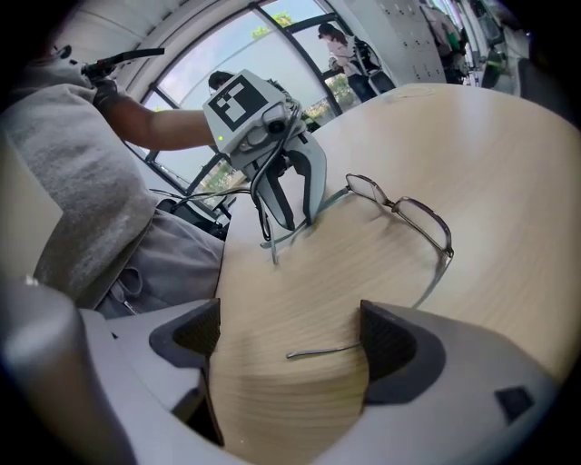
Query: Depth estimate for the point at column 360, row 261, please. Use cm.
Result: About 12 cm from the camera.
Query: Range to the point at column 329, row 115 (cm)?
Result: 171 cm from the camera.
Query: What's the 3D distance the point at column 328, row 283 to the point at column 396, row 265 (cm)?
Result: That's roughly 6 cm.
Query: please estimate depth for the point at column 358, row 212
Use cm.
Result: 15 cm.
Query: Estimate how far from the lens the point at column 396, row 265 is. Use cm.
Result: Its depth is about 9 cm.
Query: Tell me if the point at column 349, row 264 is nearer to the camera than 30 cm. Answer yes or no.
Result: Yes.
